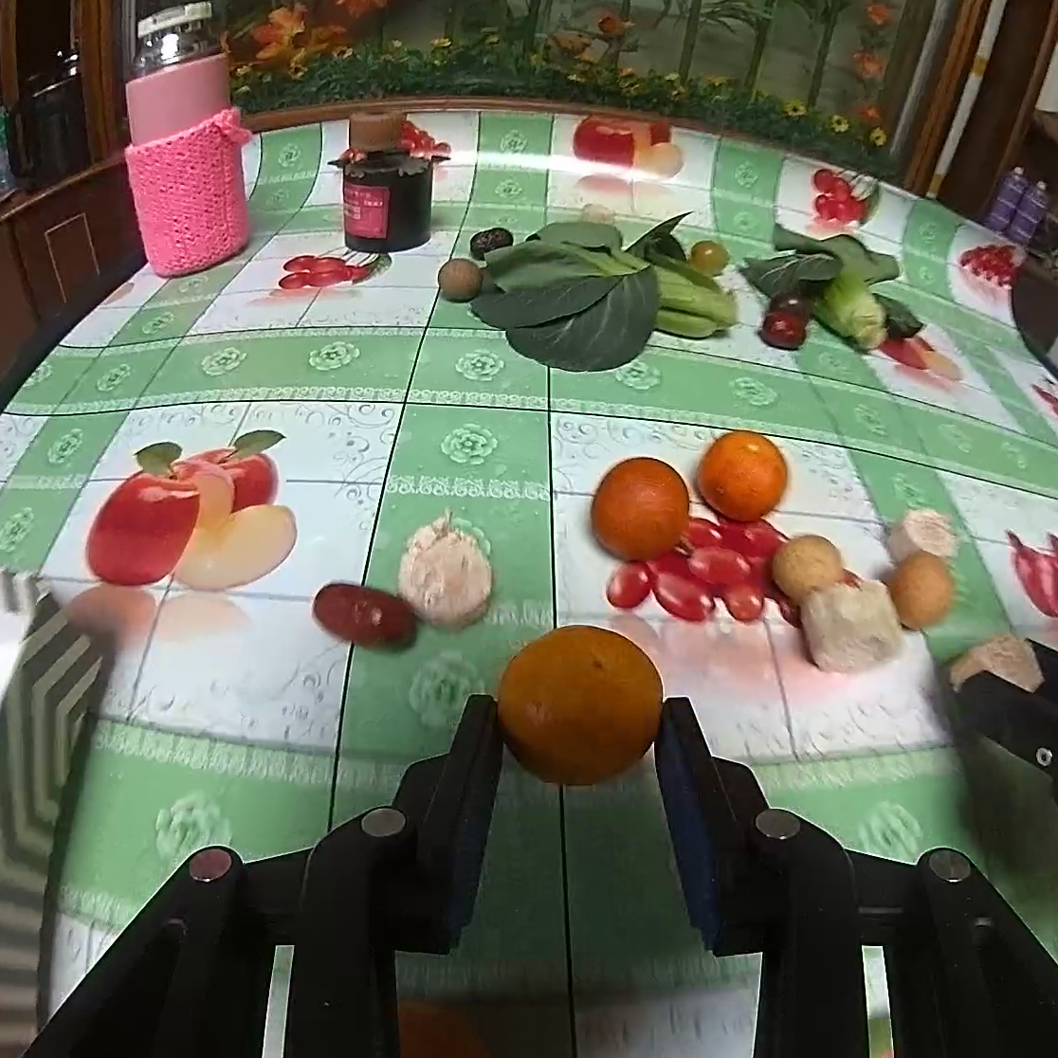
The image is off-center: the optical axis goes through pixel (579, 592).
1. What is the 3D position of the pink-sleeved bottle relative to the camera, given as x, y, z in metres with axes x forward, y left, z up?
(0.223, 0.231, 0.242)
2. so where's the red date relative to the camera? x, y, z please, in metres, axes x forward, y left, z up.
(0.146, 0.056, -0.010)
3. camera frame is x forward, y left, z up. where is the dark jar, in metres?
(0.278, 0.111, 0.224)
